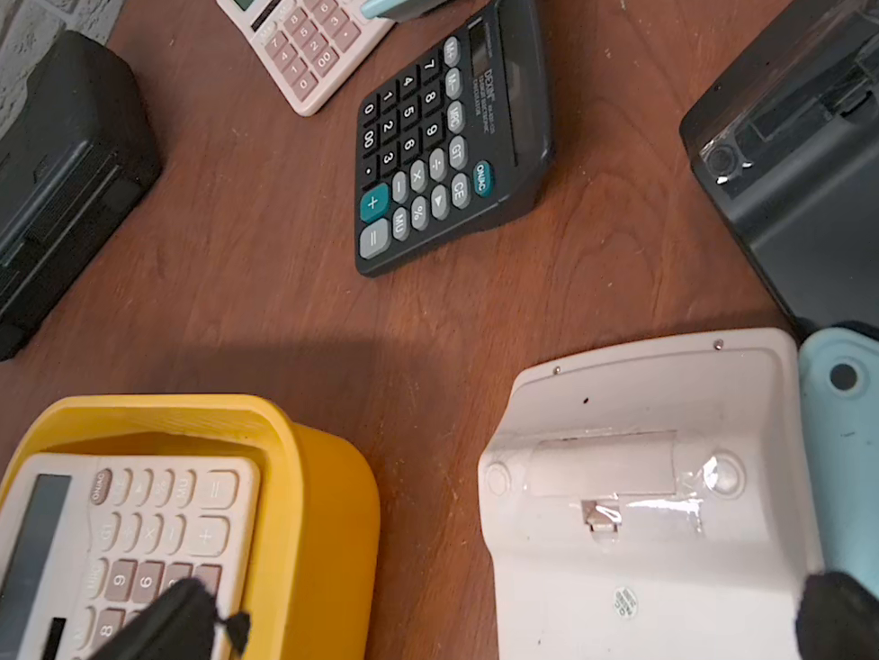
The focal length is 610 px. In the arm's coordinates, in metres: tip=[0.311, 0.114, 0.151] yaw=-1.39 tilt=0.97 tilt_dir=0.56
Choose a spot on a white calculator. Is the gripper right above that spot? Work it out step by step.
White calculator: pixel (642, 577)
Spot straight below the gripper: (688, 583)
Error right in the picture ≈ -0.015 m
Error up in the picture ≈ 0.001 m
Picture right, in the arm's axes = (cos(yaw), sin(yaw)) = (cos(-1.39), sin(-1.39)) = (0.180, -0.984)
Picture up, in the arm's axes = (-sin(yaw), cos(yaw)) = (0.984, 0.180)
Move = error right × picture right + error up × picture up = -0.015 × (0.180, -0.984) + 0.001 × (0.984, 0.180) = (-0.002, 0.015) m
Goal = tip + move = (0.311, 0.114) + (-0.002, 0.015) = (0.309, 0.129) m
Length of the move = √((-0.002)² + 0.015²) = 0.015 m
Lined up (within 0.02 m)? 0.015 < 0.02, so yes
